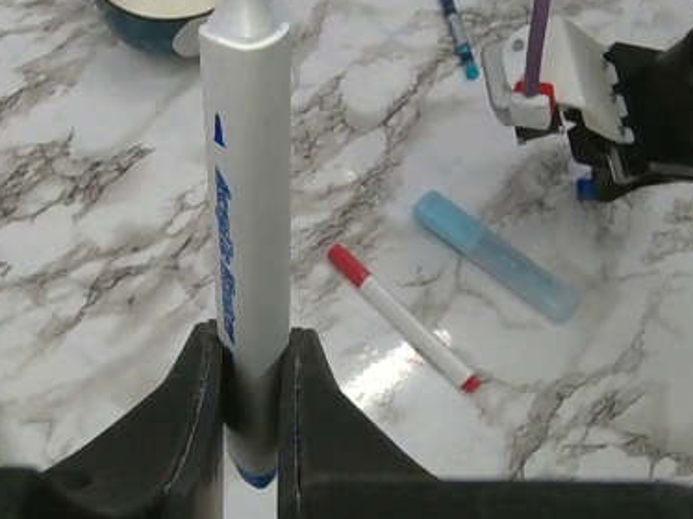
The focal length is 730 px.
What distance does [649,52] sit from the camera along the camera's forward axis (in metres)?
0.410

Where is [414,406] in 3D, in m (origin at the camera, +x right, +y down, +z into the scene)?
(0.039, 0.087, 0.432)

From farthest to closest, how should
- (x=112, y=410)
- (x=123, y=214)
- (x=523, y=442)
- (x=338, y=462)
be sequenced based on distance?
(x=123, y=214) > (x=523, y=442) > (x=112, y=410) > (x=338, y=462)

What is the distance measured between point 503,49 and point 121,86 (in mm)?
276

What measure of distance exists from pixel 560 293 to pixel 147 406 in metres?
0.406

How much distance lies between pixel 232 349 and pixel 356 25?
1.595 ft

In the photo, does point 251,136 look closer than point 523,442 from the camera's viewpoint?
Yes

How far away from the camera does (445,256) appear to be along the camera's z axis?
482 millimetres

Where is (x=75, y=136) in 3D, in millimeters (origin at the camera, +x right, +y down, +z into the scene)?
(-187, -85, 486)

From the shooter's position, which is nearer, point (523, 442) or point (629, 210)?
point (523, 442)

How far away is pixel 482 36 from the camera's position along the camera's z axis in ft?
1.899

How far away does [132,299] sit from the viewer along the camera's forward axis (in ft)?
1.436

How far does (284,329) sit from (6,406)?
1.094 feet

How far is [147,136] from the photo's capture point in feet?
1.621

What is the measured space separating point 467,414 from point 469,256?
10.2 cm

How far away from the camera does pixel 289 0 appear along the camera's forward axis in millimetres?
571

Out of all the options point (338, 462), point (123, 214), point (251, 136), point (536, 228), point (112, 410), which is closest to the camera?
point (338, 462)

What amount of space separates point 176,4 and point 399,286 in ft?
0.872

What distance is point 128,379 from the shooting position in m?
0.415

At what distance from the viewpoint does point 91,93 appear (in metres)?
0.505

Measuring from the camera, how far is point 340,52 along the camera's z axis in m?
0.552

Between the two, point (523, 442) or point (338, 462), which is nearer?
point (338, 462)

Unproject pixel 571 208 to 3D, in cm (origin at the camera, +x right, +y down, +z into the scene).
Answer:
(15.5, -3.5, 51.3)
